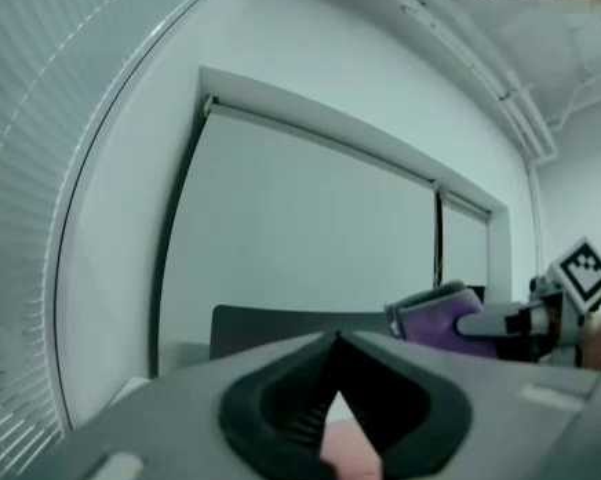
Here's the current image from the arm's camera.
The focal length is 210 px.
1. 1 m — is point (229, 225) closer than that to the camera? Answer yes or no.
Yes.
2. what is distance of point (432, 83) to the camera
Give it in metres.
1.158 m.
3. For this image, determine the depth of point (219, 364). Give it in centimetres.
7.7 cm.
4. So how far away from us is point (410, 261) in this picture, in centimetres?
109.6 cm.
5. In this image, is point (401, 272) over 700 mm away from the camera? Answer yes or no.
Yes.
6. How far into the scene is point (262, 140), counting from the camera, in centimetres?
89.7 cm.
